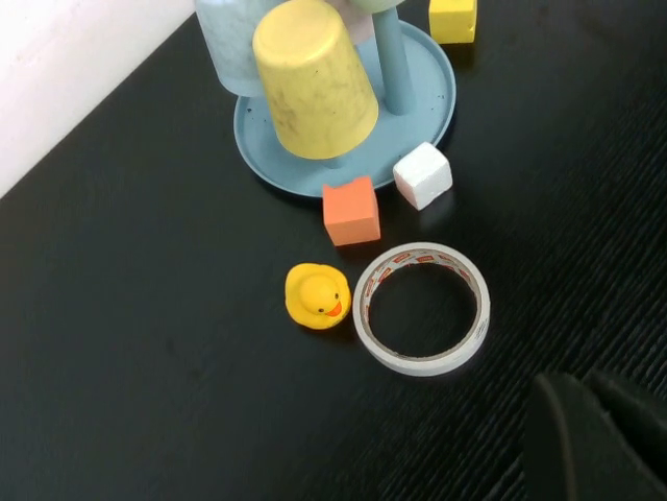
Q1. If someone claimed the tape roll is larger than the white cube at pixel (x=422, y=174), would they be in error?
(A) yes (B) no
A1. B

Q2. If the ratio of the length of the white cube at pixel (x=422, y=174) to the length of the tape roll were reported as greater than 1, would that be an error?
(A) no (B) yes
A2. B

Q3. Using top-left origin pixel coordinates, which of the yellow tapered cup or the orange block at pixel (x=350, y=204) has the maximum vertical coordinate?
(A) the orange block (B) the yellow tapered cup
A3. A

